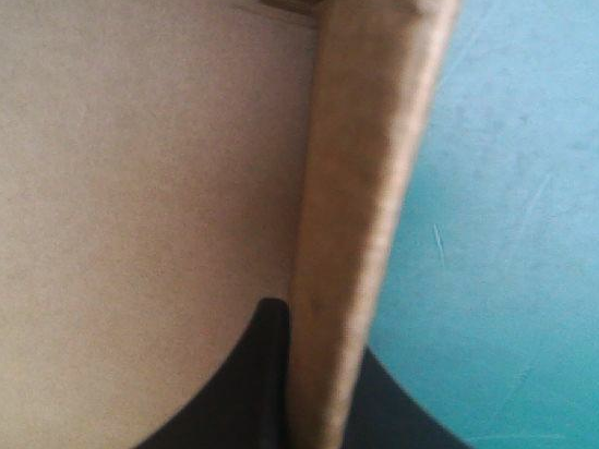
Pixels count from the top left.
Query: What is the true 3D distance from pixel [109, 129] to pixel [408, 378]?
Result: Around 0.121 m, point to point.
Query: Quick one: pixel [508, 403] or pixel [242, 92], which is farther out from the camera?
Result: Probably pixel [508, 403].
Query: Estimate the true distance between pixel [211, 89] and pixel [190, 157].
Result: Best guess: 0.021 m.
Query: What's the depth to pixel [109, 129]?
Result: About 0.156 m from the camera.
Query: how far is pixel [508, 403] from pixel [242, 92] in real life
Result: It's about 0.129 m.
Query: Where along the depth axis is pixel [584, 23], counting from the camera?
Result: 0.142 m from the camera.
